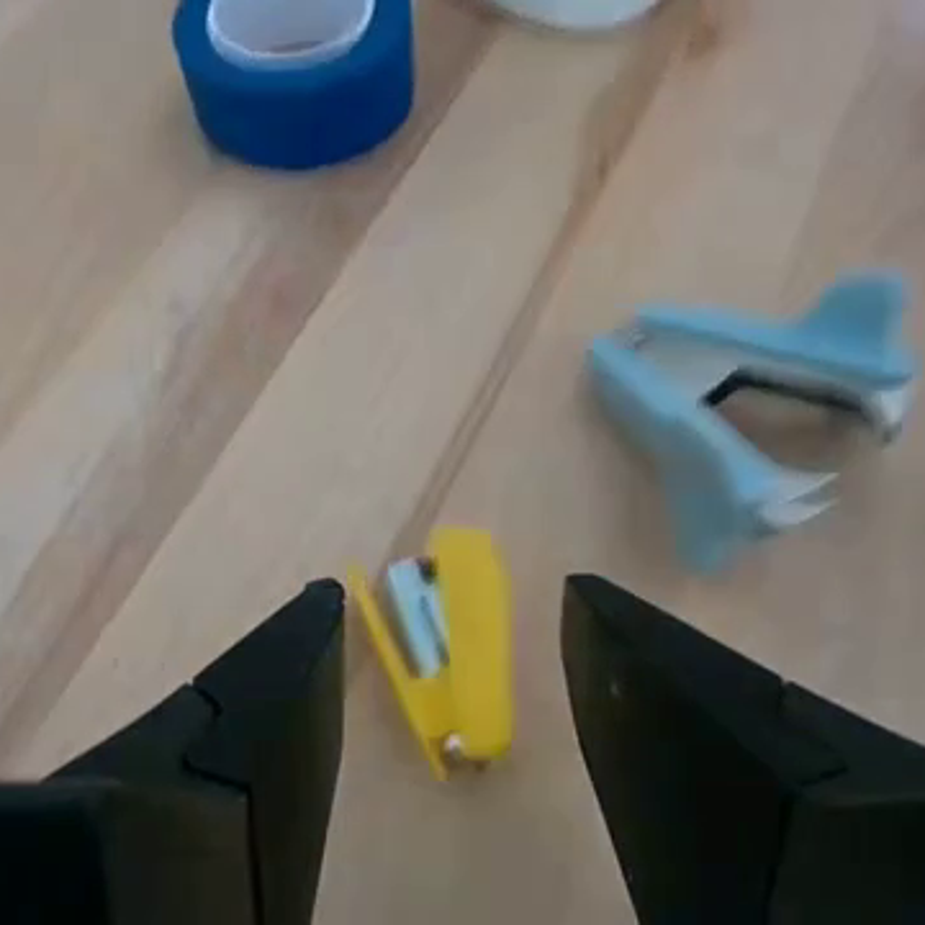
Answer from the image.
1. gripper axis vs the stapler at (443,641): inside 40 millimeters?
yes
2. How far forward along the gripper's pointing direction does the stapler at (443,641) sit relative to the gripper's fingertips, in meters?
Around 0.021 meters to go.
